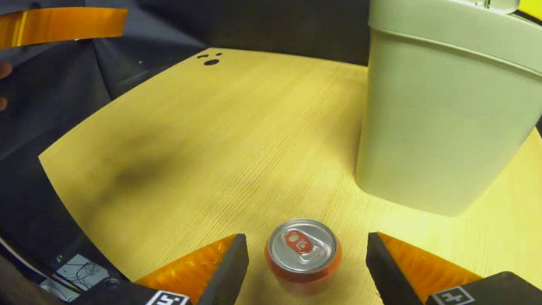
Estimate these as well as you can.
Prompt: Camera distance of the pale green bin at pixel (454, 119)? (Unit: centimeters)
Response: Approximately 18.0 cm.

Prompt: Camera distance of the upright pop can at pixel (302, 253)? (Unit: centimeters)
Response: Approximately 17.6 cm.

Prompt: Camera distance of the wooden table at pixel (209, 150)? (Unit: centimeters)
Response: Approximately 43.7 cm.

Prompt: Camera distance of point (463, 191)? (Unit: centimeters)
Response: Approximately 22.6 cm.

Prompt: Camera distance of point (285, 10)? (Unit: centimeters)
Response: Approximately 57.4 cm.

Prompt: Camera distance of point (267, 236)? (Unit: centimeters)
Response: Approximately 29.8 cm.

